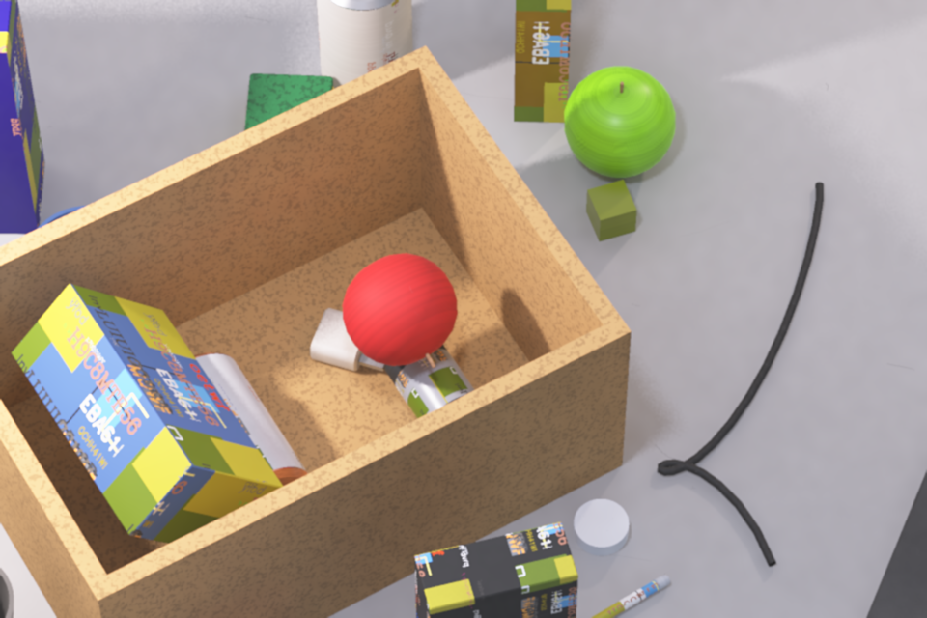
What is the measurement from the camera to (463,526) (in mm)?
2481

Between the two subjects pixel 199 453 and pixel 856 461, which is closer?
pixel 199 453

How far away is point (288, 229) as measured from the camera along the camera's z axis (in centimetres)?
257.5

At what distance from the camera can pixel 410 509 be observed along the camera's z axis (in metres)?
2.421

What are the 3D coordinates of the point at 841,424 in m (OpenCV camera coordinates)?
(0.256, 0.078, 2.555)

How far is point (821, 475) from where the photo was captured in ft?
8.312

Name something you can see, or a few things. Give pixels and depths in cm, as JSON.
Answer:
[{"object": "charger", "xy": [338, 345], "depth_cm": 256.3}]

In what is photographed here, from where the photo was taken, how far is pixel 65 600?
241.0 centimetres

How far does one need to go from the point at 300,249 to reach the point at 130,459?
0.287 metres

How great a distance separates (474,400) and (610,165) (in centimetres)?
31.4

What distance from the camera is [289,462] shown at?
8.079 feet

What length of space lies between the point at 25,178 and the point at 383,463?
0.384 meters

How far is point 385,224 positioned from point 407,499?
0.960 ft

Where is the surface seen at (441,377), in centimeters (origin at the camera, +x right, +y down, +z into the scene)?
(-1.4, 4.5, 252.2)

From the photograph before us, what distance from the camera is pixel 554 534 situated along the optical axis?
2290 millimetres

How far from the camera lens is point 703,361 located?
2.582m

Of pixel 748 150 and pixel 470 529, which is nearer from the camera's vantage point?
pixel 470 529
